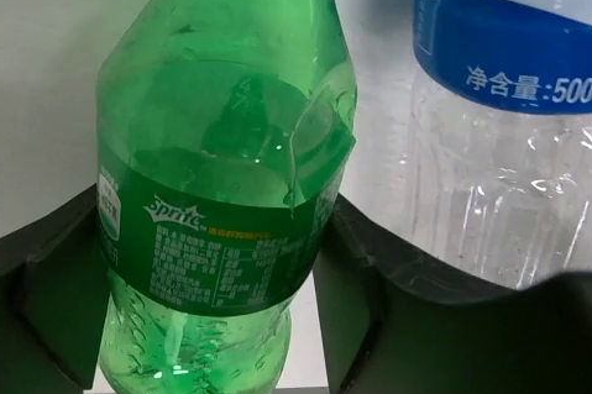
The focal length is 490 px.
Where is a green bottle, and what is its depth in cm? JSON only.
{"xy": [229, 85], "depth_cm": 8.5}
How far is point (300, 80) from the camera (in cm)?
8.7
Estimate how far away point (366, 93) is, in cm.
16.2
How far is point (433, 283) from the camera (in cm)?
7.2
